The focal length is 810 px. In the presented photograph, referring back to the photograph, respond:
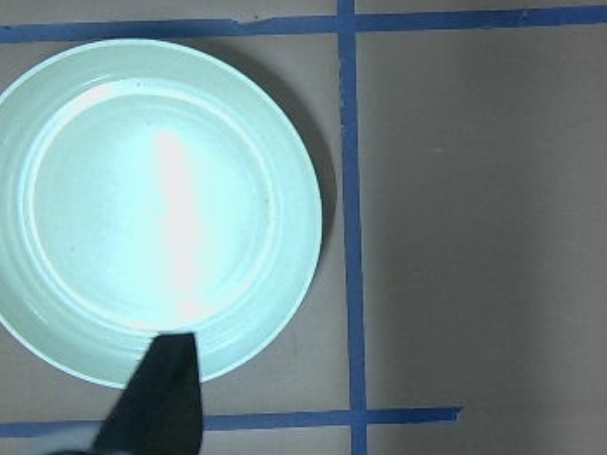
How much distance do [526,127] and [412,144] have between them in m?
0.07

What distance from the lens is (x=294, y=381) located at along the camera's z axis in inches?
19.71

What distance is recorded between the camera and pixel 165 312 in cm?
48.9

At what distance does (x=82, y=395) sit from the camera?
1.684 feet

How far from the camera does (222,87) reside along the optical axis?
442 millimetres

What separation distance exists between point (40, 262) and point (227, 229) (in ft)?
0.35

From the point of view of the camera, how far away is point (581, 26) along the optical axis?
43.1cm

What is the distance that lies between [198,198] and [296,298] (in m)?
0.08

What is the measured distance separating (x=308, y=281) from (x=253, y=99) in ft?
0.35

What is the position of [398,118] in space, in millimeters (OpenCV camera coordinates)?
(54, -62, 453)

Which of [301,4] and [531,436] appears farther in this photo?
[531,436]

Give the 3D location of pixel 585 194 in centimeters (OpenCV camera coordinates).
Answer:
(16.3, -1.8, 45.6)

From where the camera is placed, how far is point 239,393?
505mm

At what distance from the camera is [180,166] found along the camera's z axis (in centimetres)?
46.6

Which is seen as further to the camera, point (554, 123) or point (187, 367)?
point (554, 123)

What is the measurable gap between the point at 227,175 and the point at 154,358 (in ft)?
1.08

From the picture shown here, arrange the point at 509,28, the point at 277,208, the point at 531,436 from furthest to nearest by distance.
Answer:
the point at 531,436, the point at 277,208, the point at 509,28

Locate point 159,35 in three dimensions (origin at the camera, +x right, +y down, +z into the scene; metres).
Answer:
(-0.079, -0.107, 0.451)

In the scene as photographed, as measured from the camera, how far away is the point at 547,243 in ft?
1.53

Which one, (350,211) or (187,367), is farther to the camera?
(350,211)

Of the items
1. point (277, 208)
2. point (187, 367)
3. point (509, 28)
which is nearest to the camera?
point (187, 367)

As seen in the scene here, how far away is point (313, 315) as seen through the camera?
488 millimetres

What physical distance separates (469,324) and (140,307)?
0.635 feet
